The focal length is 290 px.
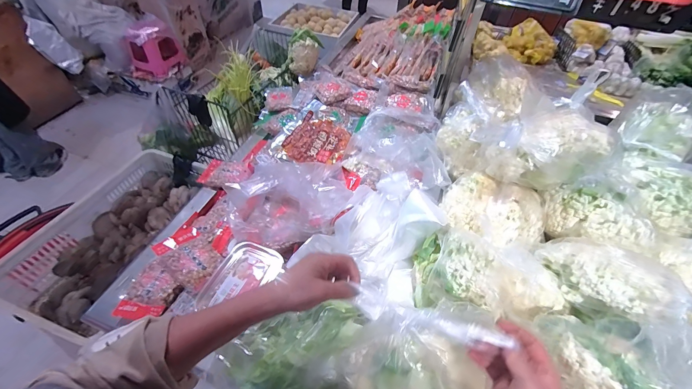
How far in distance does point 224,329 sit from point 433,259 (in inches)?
13.86

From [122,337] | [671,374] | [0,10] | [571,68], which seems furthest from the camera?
[0,10]

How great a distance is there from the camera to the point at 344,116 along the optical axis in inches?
36.12

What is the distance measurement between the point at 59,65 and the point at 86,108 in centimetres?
30.9

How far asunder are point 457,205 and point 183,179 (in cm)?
94.7

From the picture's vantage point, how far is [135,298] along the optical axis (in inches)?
24.00

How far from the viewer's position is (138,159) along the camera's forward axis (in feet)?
3.485

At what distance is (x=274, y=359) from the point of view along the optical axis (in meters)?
0.450

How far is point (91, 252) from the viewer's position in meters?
0.895

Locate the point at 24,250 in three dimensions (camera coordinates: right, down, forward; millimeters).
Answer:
(-874, 153, 800)

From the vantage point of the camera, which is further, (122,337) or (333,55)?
(333,55)

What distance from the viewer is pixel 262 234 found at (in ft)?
2.340

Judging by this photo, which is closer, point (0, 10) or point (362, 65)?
point (362, 65)

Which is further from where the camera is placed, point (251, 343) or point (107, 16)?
point (107, 16)

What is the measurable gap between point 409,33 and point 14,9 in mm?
2363

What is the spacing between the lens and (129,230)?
3.134ft

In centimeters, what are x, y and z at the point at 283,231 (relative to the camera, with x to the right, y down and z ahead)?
(-14.4, 8.5, 67.8)

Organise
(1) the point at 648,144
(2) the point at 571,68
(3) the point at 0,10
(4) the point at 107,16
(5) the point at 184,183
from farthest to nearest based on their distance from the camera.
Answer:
1. (4) the point at 107,16
2. (3) the point at 0,10
3. (2) the point at 571,68
4. (5) the point at 184,183
5. (1) the point at 648,144

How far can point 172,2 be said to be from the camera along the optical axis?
2203 millimetres

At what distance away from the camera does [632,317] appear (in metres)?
0.440

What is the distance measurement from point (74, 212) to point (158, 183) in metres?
0.244

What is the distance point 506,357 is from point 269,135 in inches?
34.41

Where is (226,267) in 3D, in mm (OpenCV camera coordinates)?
(-228, 140, 564)
